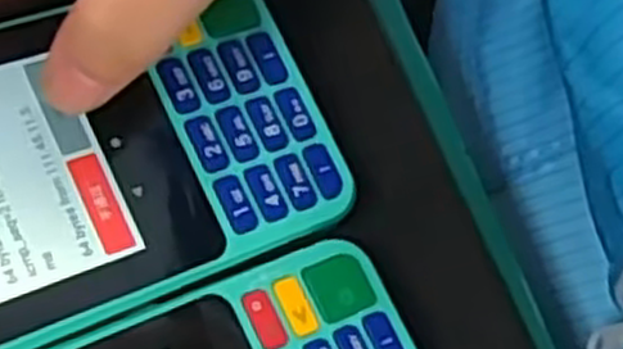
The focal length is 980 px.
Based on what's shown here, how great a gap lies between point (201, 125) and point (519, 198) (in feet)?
0.475

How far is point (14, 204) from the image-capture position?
20.7 centimetres

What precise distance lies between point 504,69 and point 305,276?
149mm

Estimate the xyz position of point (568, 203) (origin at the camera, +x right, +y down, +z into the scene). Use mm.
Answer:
(82, 10, 327)

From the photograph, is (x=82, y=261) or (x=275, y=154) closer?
(x=82, y=261)

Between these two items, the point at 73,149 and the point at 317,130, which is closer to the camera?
the point at 73,149

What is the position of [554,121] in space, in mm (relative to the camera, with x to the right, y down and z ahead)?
(79, -17, 332)

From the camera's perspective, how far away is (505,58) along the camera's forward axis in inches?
13.64

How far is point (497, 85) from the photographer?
0.347m

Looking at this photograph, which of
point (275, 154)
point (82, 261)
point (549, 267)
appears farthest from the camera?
point (549, 267)

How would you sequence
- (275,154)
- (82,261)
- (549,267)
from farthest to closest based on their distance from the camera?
(549,267) → (275,154) → (82,261)

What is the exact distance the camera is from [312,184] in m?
0.235

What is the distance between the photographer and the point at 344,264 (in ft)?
0.763

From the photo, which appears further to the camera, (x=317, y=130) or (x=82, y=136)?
(x=317, y=130)

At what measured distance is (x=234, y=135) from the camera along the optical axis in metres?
0.233

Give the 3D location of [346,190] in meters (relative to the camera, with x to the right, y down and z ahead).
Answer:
(0.008, 0.004, 0.240)

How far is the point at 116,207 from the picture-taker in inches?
8.51

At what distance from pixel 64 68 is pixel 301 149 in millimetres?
64

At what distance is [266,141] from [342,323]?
0.154ft

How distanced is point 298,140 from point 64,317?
72 mm

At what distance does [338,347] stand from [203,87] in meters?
0.069

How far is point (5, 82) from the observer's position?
21.7cm

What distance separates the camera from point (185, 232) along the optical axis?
0.219 m
